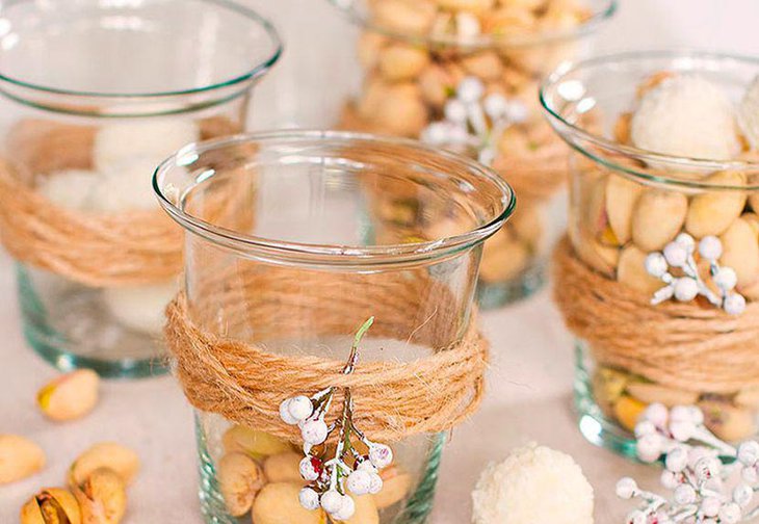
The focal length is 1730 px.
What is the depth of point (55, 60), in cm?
55.1
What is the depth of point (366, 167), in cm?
47.0
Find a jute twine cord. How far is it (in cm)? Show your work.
Position in the image: (293, 374)
Endpoints: (168, 343), (483, 371)
Apparent size = sqrt((483 - 168)^2 + (371 - 343)^2) = 316 px
Real size: about 7.7 cm
Depth = focal length * real size / apparent size = 1730 * 7.7 / 316 = 42.2 cm
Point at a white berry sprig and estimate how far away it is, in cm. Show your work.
Position in the image: (344, 454)
Endpoints: (340, 519), (357, 332)
Apparent size = sqrt((357 - 340)^2 + (519 - 332)^2) = 188 px
Real size: about 4.5 cm
Depth = focal length * real size / apparent size = 1730 * 4.5 / 188 = 41.4 cm
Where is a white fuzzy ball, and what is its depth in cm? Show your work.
Position in the image: (686, 120)
Endpoints: (635, 112), (736, 128)
Apparent size = sqrt((736 - 635)^2 + (128 - 112)^2) = 102 px
Real size: about 2.8 cm
Depth = focal length * real size / apparent size = 1730 * 2.8 / 102 = 47.5 cm
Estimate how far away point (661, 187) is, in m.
0.465
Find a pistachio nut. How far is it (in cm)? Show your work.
Position in the image: (105, 461)
Endpoints: (70, 468), (138, 457)
Apparent size = sqrt((138 - 70)^2 + (468 - 457)^2) = 69 px
Real size: about 1.9 cm
Depth = focal length * real size / apparent size = 1730 * 1.9 / 69 = 47.6 cm
